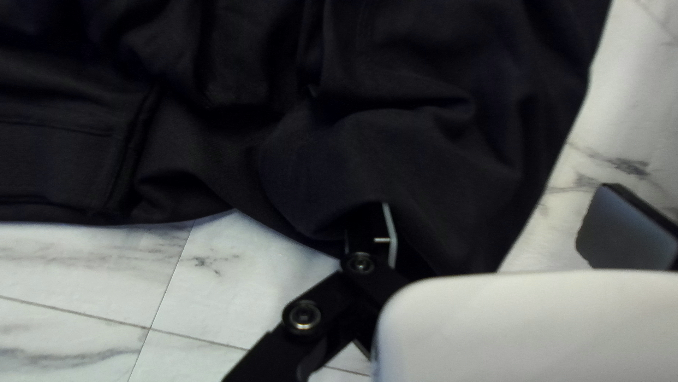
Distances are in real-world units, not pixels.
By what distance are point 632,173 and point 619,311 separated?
0.991ft

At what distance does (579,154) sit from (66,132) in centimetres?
31.7

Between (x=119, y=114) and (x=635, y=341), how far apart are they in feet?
0.55

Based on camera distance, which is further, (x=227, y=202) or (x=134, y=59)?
(x=227, y=202)

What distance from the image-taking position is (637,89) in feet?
0.94

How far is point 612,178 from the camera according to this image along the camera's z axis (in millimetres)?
294

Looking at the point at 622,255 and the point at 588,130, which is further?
the point at 588,130

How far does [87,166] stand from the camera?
147mm

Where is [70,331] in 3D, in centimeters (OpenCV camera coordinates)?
(-12.3, 6.6, 17.6)

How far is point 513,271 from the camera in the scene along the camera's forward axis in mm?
280

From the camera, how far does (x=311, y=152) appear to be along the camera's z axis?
0.554 ft

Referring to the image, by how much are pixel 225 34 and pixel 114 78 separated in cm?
4.7

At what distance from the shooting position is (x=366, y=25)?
0.578 ft

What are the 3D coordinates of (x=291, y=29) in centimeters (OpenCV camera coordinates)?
(-1.8, -7.5, 17.2)

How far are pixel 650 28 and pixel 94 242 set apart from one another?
0.40 m

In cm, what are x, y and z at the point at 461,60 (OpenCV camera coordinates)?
(6.9, -6.9, 19.6)

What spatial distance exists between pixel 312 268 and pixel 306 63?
0.11 meters

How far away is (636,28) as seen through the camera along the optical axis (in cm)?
27.5

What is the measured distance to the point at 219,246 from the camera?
0.636 feet

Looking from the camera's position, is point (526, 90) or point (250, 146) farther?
point (526, 90)

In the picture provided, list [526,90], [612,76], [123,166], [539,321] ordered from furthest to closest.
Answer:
[612,76] > [526,90] > [123,166] > [539,321]

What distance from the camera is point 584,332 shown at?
2.56 inches

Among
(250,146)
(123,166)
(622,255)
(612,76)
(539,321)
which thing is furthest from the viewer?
(612,76)
